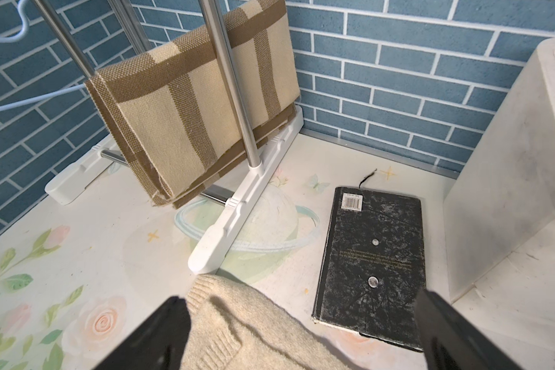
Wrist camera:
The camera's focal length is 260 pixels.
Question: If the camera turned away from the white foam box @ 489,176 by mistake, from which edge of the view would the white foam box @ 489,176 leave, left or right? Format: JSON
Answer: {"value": "right"}

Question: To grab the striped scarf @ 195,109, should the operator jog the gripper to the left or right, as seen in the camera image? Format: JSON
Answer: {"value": "left"}

